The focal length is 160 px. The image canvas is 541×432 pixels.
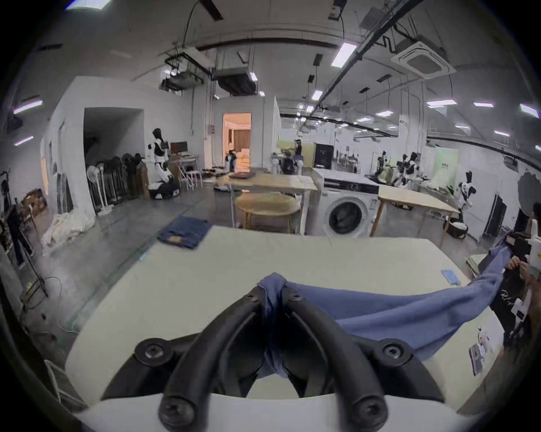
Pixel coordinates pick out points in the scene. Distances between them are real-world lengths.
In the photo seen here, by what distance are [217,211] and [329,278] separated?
232.1cm

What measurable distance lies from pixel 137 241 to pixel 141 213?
1036 mm

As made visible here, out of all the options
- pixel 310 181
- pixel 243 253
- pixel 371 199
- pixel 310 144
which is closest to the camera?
pixel 243 253

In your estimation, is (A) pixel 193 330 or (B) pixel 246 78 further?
(B) pixel 246 78

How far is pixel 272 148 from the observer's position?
5.82m

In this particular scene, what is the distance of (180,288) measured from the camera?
51.0 cm

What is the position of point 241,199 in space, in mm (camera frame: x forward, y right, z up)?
(1914, -350, 205)

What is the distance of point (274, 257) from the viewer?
74.6 cm

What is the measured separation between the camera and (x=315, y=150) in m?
7.12

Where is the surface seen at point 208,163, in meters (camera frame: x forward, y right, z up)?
(5.530, -2.355, 1.992)

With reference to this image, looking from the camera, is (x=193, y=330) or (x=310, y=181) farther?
(x=310, y=181)

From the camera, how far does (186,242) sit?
0.74 m

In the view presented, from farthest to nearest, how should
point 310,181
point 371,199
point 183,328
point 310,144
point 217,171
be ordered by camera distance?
point 310,144, point 217,171, point 310,181, point 371,199, point 183,328

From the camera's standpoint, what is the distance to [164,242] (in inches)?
29.39

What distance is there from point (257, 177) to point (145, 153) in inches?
154.10

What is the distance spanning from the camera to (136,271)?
53.1 cm

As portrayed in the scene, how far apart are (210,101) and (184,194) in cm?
391.2

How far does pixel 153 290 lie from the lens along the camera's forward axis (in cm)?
47.0

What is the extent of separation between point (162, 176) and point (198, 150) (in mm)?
2732

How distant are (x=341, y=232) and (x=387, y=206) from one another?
3.20m

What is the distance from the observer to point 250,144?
18.597 feet

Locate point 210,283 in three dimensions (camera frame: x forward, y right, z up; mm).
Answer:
(559, -233, -262)
